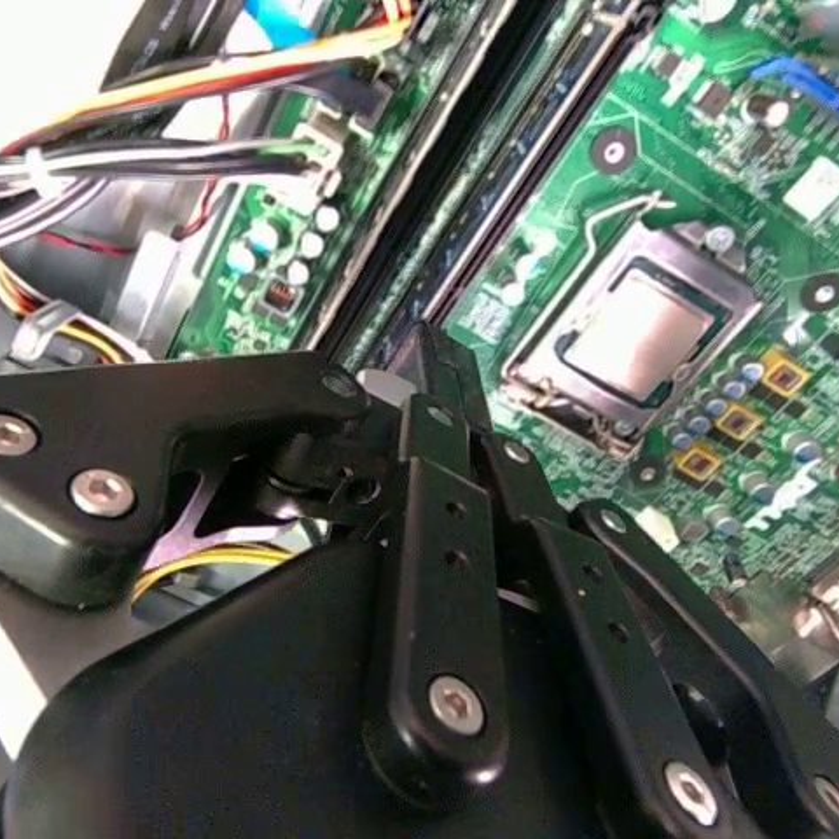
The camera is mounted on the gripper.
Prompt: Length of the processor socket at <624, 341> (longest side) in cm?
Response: 6.7 centimeters.

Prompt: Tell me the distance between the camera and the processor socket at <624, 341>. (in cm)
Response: 20.3 centimeters.

